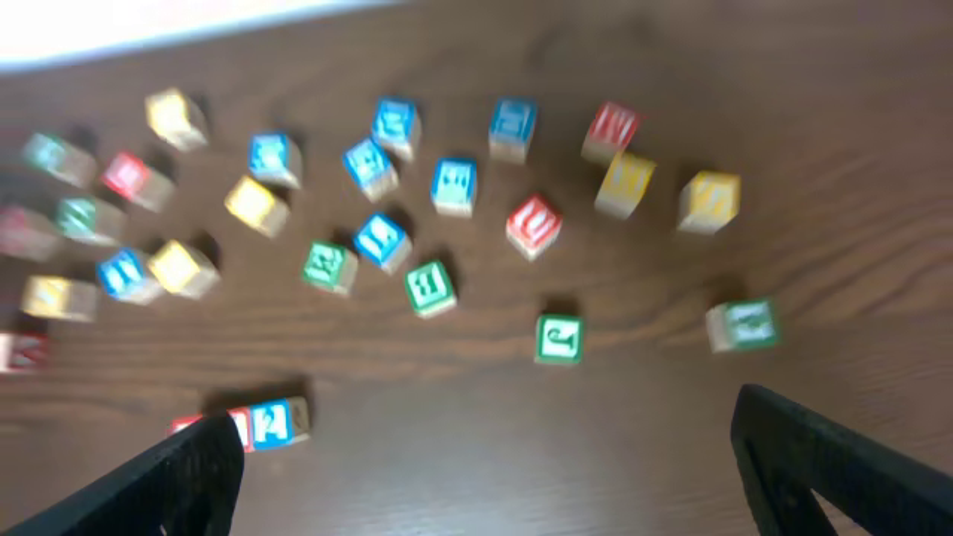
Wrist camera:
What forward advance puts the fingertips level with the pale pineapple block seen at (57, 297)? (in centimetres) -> About 26.4 cm.
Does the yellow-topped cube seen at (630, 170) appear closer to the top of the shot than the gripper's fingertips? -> Yes.
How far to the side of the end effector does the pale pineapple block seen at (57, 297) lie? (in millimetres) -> Left: 334 mm.
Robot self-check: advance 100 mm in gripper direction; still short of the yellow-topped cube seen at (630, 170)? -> Yes.
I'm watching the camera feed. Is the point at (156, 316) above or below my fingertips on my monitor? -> Above.
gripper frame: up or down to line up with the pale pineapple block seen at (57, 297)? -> Down.
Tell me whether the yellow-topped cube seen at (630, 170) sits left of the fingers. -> No.
